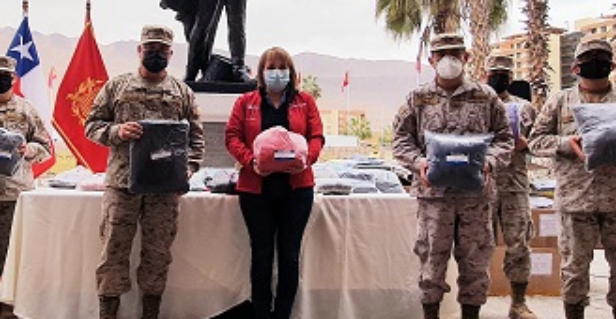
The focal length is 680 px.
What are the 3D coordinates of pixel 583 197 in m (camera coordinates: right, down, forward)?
(1.55, 0.22, 4.06)

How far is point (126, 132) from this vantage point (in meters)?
3.75

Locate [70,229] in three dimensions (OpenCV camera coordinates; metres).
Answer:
(-1.49, 0.44, 4.17)

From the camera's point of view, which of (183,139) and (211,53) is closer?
(183,139)

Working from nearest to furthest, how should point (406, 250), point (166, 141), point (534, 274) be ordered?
point (166, 141)
point (406, 250)
point (534, 274)

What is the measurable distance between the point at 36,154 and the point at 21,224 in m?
0.61

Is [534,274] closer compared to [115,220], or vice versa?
[115,220]

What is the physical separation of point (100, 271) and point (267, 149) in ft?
4.07

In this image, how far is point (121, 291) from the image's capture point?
12.9 ft

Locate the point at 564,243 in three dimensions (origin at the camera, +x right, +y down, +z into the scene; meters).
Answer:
(1.51, 0.49, 4.22)

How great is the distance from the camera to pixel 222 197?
4293 millimetres

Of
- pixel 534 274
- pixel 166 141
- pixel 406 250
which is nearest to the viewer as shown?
pixel 166 141

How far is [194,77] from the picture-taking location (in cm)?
599

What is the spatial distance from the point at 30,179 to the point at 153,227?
1.61 m

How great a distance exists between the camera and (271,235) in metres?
4.03

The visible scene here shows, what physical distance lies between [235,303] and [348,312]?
73 cm

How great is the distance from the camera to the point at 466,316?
4.07 meters

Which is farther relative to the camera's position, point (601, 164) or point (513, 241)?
point (513, 241)

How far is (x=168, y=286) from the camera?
4260 mm

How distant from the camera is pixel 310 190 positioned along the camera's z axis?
4.05 meters

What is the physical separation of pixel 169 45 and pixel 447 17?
19665 millimetres

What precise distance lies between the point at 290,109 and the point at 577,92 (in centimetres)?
171

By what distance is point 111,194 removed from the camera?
3.94m
